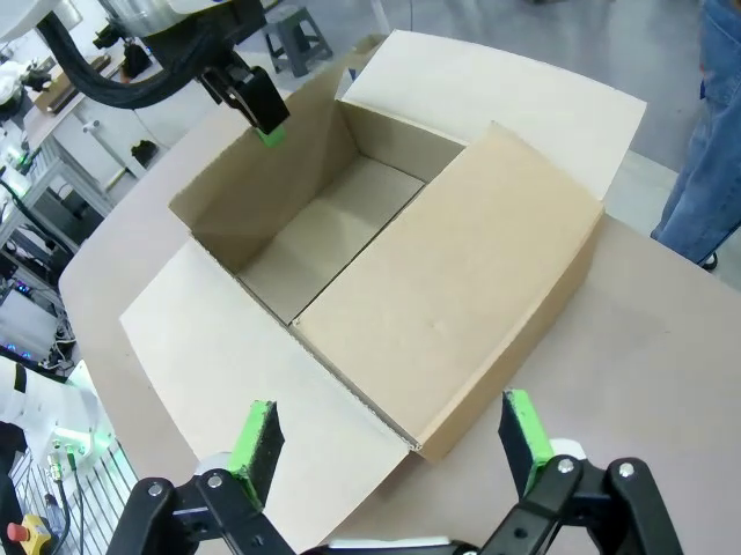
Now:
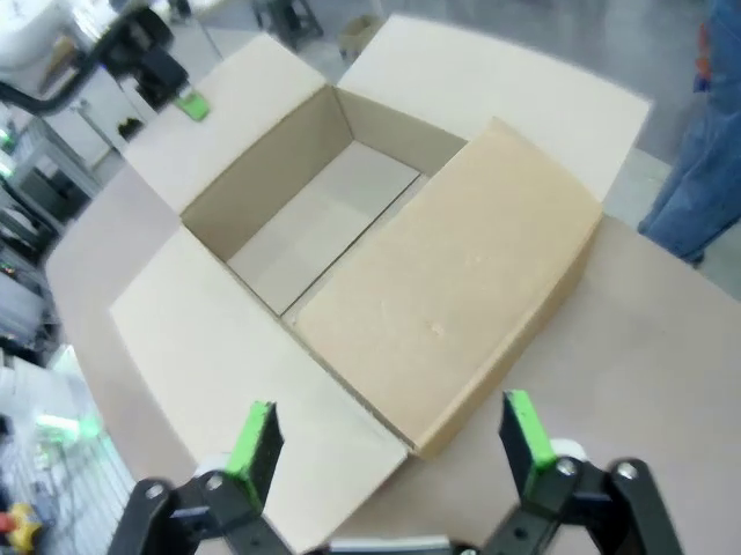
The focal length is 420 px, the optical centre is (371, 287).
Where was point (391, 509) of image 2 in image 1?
[398, 514]
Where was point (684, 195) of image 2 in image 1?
[688, 199]
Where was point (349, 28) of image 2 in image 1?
[357, 47]
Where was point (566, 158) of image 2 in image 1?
[564, 160]
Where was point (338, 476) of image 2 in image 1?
[341, 477]
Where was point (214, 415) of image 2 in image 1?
[220, 419]
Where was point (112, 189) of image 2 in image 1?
[124, 206]
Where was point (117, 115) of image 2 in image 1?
[131, 137]
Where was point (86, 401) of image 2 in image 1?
[98, 414]
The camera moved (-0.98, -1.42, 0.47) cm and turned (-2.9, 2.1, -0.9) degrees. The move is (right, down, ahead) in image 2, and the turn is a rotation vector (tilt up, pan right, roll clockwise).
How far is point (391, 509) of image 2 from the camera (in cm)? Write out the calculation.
Match in image 1: (398, 514)
Lens distortion: too large to triangulate
Estimated depth ≈ 34.2 cm
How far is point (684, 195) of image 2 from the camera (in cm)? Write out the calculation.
Match in image 1: (688, 199)
Lens distortion: too large to triangulate
Estimated depth ≈ 84.2 cm
